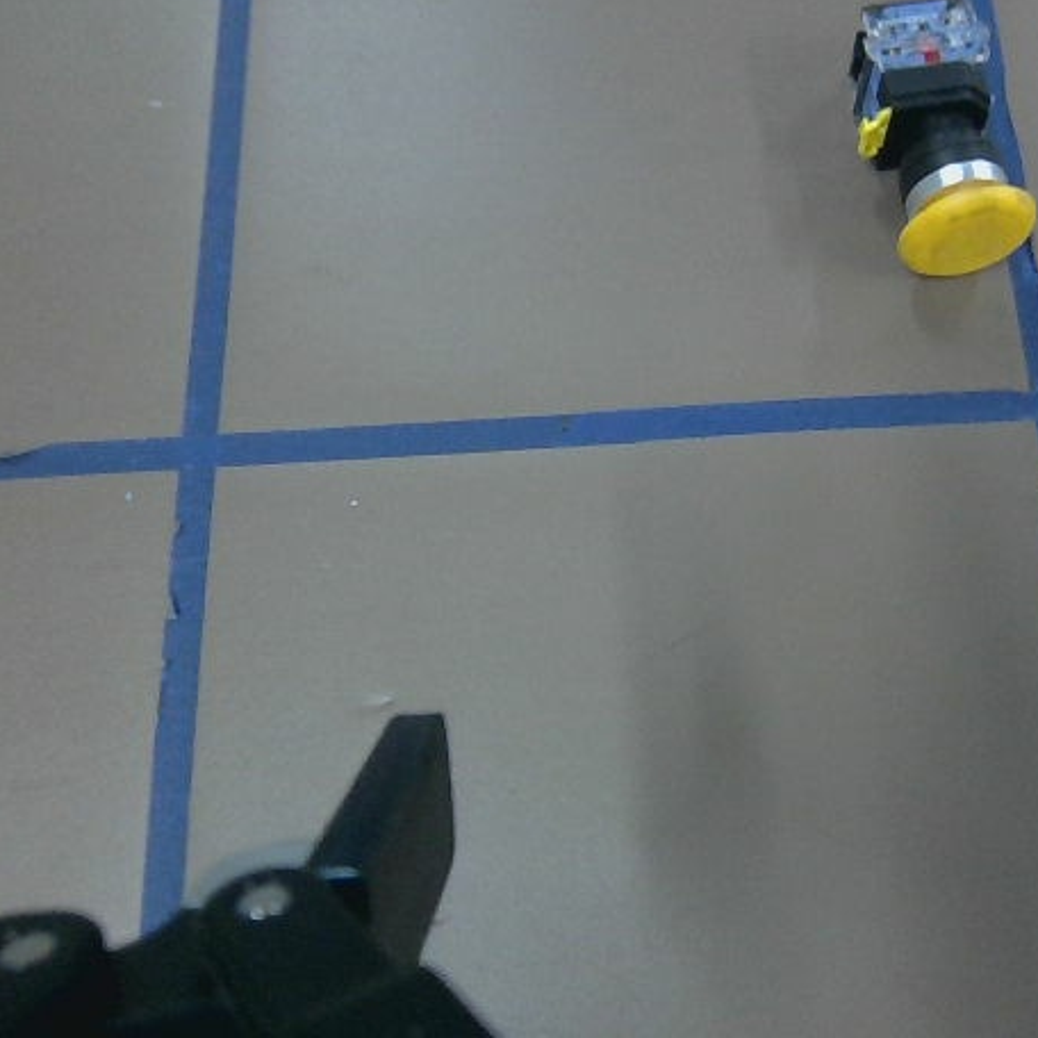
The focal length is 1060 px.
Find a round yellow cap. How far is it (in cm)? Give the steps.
Pixel: (973, 224)
Edges: (904, 259), (1030, 196)
Size in the image = √((1030 - 904)² + (259 - 196)²) = 141 px
Physical size ≈ 3.7 cm
Distance = focal length · physical size / size in the image = 1060 · 3.7 / 141 = 27.8 cm
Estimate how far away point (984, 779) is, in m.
0.264
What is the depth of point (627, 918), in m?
0.255
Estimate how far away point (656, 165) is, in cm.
32.4
